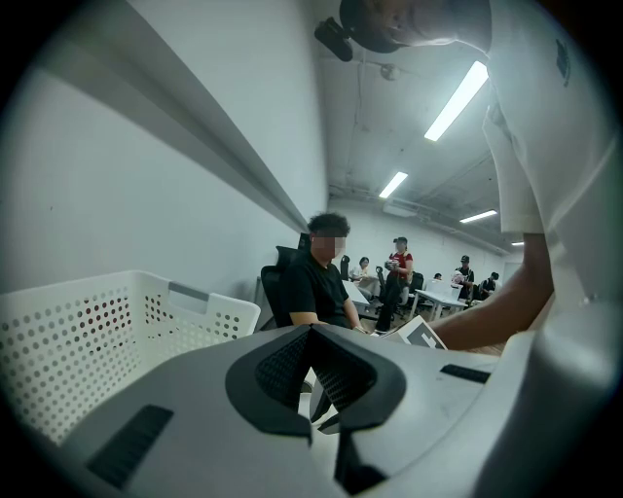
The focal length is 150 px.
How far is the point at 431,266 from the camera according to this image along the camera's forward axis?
4.590 metres

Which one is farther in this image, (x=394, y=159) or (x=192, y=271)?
(x=394, y=159)

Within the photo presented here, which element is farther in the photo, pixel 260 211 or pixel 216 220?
pixel 260 211

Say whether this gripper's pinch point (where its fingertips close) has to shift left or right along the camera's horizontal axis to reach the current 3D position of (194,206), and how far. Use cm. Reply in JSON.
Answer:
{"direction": "left", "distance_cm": 52.3}

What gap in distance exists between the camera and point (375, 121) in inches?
77.90

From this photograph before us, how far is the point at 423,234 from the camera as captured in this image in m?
4.776

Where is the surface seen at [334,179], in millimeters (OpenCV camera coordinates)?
(583, -2133, 4153)

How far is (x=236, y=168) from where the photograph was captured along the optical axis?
0.707 meters

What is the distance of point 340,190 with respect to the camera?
15.048ft

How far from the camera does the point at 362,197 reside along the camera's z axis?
4815 millimetres

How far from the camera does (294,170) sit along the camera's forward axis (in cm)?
120.9

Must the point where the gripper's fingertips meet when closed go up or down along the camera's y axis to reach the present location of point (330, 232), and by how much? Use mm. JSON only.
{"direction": "up", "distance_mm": 142}

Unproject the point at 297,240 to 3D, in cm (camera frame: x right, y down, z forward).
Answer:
(-28.4, -15.1, 235.5)

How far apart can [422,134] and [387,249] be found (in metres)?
3.614

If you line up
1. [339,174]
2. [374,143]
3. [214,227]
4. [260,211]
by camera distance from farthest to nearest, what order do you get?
[339,174], [374,143], [260,211], [214,227]

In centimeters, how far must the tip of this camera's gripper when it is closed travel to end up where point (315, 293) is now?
64.2

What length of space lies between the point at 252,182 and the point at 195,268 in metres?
0.651

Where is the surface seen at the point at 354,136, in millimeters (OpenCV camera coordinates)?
(794, -2271, 2453)

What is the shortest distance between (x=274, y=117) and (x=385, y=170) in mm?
3559

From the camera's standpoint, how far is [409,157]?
2588 millimetres

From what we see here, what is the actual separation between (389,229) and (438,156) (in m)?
2.926

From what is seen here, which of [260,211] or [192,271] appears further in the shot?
[260,211]

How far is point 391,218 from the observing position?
16.139ft

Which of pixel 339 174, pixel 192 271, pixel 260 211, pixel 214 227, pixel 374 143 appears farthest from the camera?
pixel 339 174

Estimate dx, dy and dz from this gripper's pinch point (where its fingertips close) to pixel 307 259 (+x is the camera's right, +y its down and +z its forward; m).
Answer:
(-0.049, -0.005, 0.660)

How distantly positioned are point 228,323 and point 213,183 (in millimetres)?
666

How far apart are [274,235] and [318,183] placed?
161.9 cm
